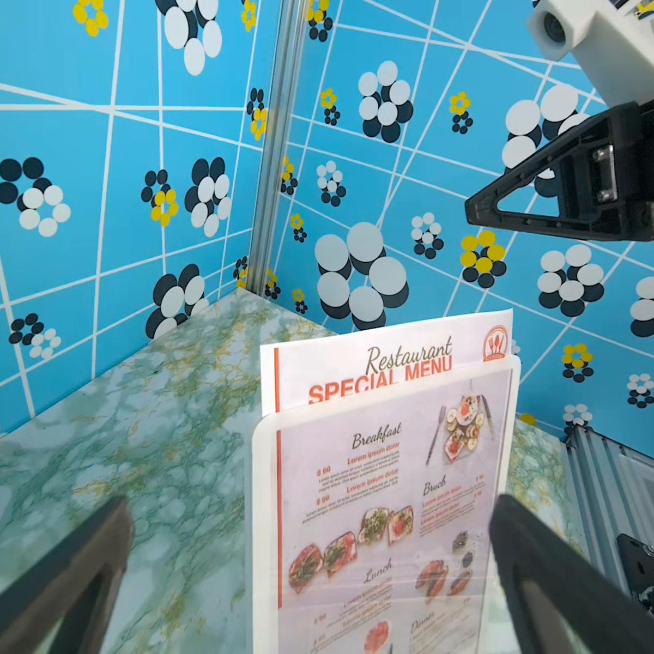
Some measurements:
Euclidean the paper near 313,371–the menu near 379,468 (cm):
8
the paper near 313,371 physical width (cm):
3
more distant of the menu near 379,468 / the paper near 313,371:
menu
